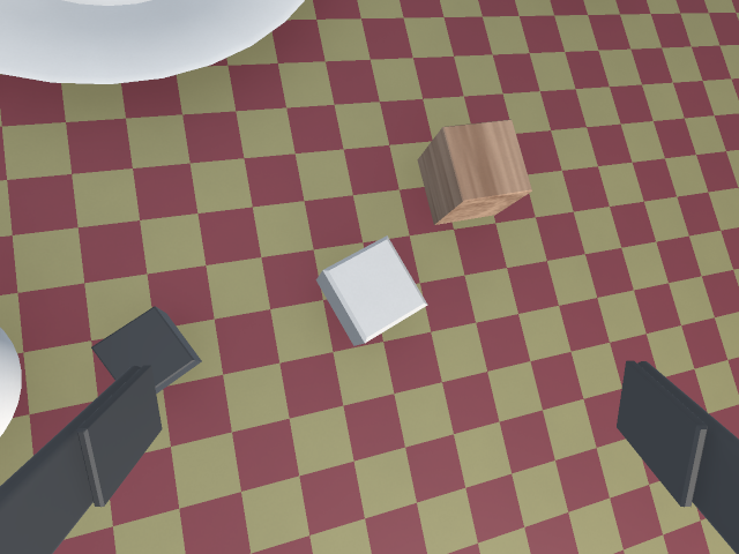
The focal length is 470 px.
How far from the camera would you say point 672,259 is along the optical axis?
0.23 metres

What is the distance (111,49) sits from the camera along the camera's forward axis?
6.73 inches

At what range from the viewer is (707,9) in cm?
26.8

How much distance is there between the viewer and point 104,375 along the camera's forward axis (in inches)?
6.41

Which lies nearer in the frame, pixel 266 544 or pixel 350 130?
pixel 266 544

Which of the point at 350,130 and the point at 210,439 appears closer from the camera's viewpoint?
the point at 210,439

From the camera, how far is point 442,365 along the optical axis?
0.629ft

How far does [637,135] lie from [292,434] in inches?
8.65

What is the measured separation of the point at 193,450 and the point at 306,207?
0.328ft

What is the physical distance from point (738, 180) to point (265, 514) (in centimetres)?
28.1

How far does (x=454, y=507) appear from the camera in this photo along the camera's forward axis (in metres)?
0.18

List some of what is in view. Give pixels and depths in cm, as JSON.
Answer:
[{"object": "block", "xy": [371, 291], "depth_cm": 16.8}, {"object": "cube", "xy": [148, 349], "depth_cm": 14.8}]

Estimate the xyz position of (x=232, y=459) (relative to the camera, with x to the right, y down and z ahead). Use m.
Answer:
(-0.049, 0.065, 0.167)

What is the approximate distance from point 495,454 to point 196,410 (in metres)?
0.12

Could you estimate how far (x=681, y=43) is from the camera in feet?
0.85

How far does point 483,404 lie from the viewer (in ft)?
0.63

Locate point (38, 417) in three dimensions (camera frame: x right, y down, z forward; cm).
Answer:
(-11.0, 4.7, 15.6)
